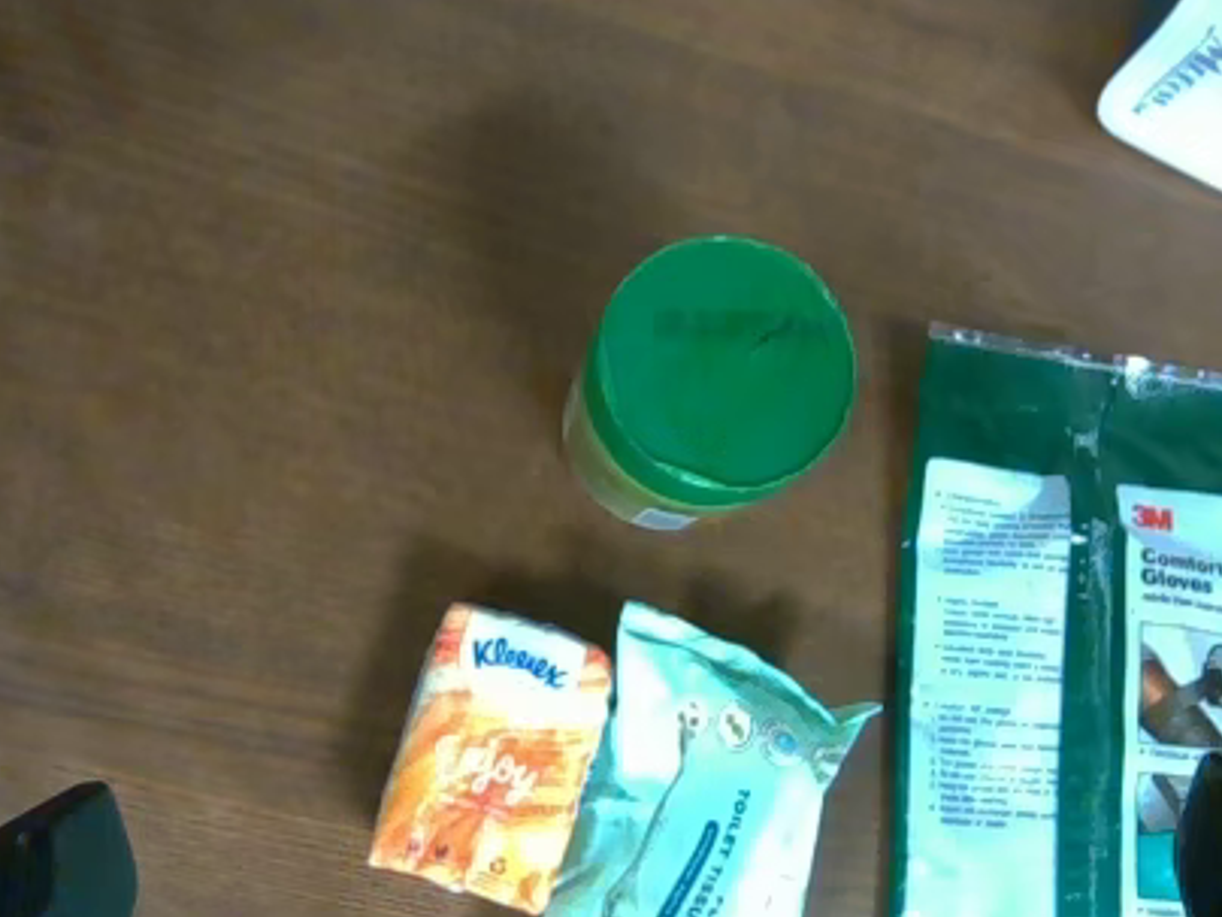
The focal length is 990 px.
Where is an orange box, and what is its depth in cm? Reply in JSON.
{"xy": [512, 697], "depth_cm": 27.7}
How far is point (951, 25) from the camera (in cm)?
37.2
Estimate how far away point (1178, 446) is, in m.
0.350
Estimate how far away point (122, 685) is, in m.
0.288
